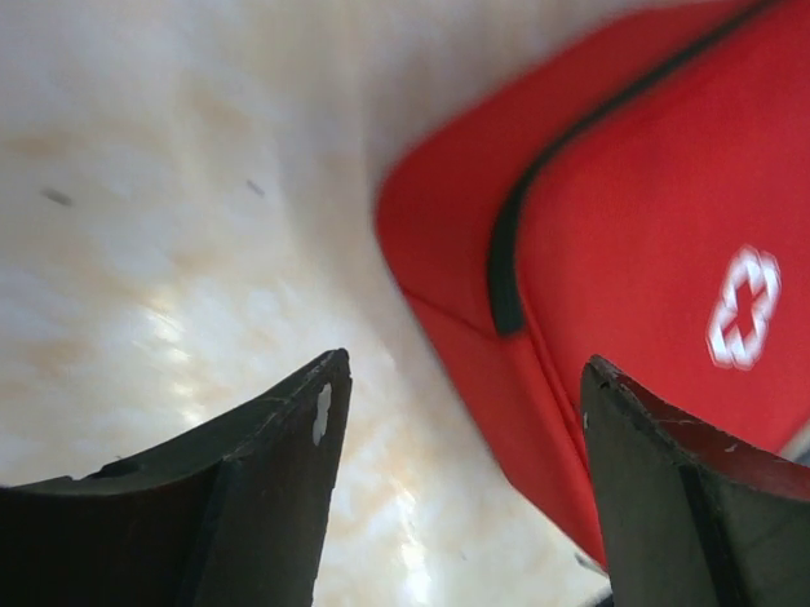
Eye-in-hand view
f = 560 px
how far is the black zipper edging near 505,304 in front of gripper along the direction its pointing 1.5 inches
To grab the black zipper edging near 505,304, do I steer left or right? Right
